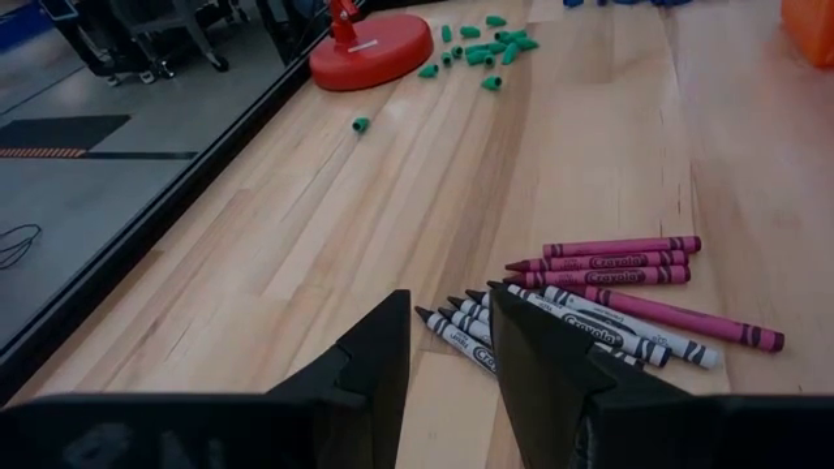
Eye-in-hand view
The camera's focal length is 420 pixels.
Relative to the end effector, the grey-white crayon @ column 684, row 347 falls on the right.
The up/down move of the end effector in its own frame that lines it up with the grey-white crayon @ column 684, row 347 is 0.05 m down.
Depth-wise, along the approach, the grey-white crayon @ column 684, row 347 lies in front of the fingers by 0.06 m.
